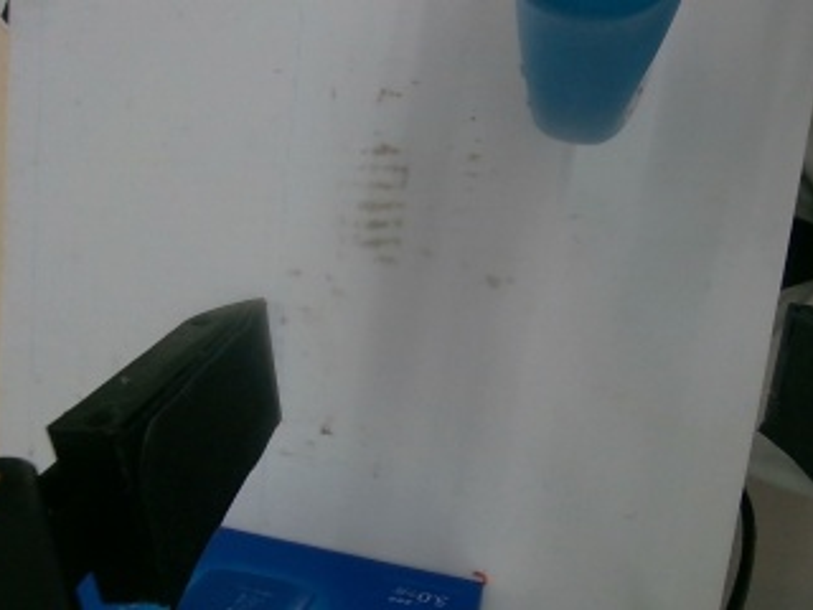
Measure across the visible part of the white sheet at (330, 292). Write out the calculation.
Real span ~ 49.7 cm
Endpoints: (7, 281), (774, 309)
Span in the image = sqrt((774 - 7)**2 + (309 - 281)**2) = 768 px
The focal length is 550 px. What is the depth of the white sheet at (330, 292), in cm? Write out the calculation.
Distance = focal length * real span / span in the image = 550 * 49.7 / 768 = 35.6 cm
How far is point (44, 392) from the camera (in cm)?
38.3
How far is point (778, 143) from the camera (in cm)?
30.5
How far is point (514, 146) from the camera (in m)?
0.324
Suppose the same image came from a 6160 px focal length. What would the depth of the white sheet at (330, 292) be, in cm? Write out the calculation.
Distance = focal length * real span / span in the image = 6160 * 49.7 / 768 = 398.6 cm
